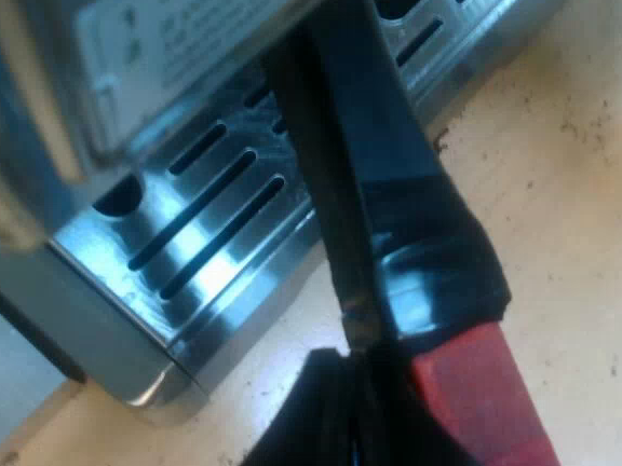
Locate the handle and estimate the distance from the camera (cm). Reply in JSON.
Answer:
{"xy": [406, 228], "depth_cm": 10.9}

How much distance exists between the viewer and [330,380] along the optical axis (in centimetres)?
10.0

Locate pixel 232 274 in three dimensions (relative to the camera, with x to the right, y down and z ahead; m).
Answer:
(-0.030, 0.016, 0.251)

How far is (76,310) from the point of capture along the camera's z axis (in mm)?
235

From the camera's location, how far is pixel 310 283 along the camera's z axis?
31.7 cm

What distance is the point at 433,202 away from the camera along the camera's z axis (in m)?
0.112

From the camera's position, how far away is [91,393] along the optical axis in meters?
0.280

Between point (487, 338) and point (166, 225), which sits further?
point (166, 225)

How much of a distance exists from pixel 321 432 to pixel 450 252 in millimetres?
39

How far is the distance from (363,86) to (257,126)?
0.519ft

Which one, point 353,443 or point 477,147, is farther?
point 477,147

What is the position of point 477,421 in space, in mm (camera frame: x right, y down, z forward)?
(25, 28, 98)

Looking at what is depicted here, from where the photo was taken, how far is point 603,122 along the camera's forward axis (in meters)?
0.384

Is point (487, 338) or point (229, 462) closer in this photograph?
point (487, 338)

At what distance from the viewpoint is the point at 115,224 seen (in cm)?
24.6

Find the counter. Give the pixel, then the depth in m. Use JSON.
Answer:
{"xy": [580, 164], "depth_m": 0.372}

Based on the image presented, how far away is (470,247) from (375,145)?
0.024 m

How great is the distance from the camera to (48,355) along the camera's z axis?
23.2 centimetres

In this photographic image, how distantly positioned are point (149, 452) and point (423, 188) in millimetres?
214

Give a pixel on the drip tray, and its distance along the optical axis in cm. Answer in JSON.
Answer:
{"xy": [219, 275], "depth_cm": 25.0}
